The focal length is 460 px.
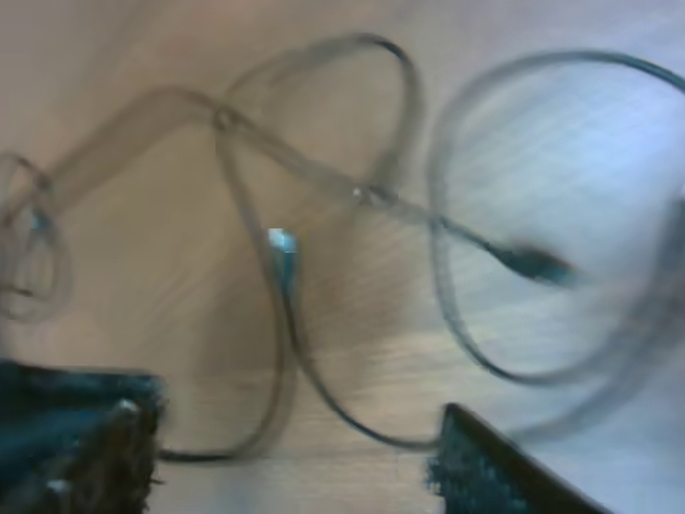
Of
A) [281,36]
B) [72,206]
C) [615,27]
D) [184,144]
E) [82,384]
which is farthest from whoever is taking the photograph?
[72,206]

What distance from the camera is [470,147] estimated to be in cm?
30.2

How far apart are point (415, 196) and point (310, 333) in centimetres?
14.1

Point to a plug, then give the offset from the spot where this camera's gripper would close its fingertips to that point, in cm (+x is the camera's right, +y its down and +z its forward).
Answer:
[533,263], offset (12.2, -3.1, 19.3)

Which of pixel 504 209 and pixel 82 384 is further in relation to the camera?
pixel 504 209

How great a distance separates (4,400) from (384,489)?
28.2cm

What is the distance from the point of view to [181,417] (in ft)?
1.561

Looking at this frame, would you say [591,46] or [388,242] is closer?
[591,46]

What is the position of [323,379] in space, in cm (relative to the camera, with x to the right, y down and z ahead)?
(-1.6, 9.9, 37.5)

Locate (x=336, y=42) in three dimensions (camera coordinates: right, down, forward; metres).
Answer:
(-0.005, -0.162, 0.349)

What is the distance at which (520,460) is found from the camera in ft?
0.233

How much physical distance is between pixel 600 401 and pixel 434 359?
9.8 cm

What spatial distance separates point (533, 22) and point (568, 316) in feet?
0.567

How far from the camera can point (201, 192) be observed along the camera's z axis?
43.7 cm

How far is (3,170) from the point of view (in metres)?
0.660

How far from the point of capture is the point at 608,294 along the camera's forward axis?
0.879 ft

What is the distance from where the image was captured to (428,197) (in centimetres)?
31.9

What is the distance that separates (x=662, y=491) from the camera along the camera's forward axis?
261 mm
